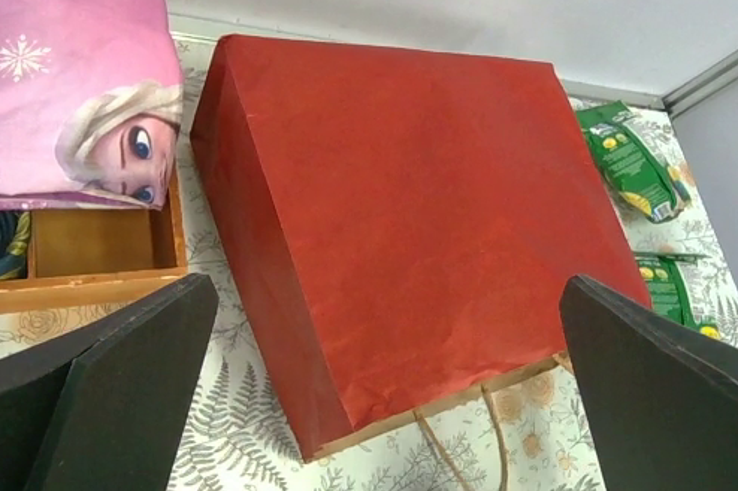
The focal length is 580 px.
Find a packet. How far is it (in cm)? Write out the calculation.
Location: (644, 181)
Opposite edges: (591, 107), (673, 217)
Size in pixels = √((673 − 591)² + (217 − 107)²) = 137 px
Real size ≈ 16.7 cm
Distance from the camera = focal length × real size ÷ size in pixels = 580 × 16.7 ÷ 137 = 70.7 cm
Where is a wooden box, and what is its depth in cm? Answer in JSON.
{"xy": [90, 255], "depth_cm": 39.5}
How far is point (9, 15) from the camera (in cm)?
35.0
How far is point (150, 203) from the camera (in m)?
0.373
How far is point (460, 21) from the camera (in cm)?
61.6
